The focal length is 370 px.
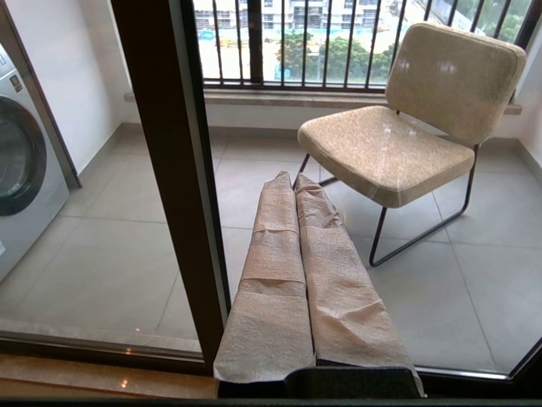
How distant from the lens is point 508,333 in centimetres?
117.3

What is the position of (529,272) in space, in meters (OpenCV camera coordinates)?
(0.935, 0.250, 1.332)

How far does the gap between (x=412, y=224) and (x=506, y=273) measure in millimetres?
362

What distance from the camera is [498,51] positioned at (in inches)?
46.40

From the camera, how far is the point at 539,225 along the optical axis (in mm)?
1492

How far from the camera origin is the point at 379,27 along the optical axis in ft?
5.40

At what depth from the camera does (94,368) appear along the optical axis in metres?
1.11

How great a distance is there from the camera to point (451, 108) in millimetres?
1350

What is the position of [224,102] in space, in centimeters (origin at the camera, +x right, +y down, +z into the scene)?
(-23.1, -50.0, 184.9)

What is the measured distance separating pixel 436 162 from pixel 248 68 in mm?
1048

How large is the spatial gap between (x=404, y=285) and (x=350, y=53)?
1.06 m

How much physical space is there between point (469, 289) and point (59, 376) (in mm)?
1377

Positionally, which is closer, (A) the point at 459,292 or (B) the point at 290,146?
(A) the point at 459,292

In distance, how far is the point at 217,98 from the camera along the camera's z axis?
72.54 inches

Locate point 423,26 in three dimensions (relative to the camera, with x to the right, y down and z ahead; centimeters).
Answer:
(54.7, -63.6, 134.0)

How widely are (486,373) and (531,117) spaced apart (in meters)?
1.35

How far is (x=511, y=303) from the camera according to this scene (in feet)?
4.09

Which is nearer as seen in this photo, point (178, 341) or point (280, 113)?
point (178, 341)

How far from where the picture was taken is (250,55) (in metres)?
1.81

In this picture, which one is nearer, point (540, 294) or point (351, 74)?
point (540, 294)

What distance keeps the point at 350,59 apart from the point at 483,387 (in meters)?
1.39
